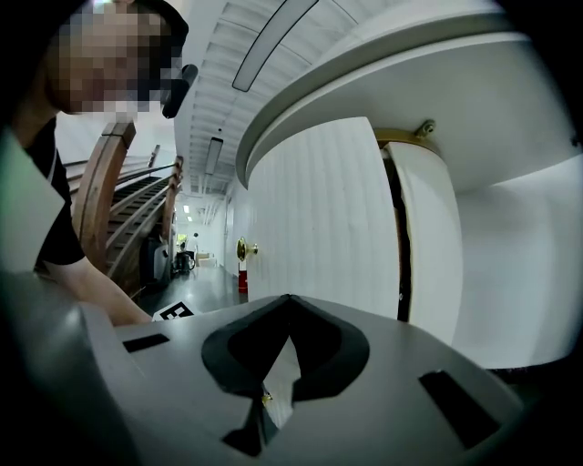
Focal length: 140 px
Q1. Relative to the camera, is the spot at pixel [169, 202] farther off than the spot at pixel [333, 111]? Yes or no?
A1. Yes

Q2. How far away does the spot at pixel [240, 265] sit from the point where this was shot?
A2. I'd estimate 1.75 m.

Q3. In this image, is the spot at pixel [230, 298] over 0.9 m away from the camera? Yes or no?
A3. Yes

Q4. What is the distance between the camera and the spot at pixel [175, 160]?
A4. Its depth is about 2.08 m.

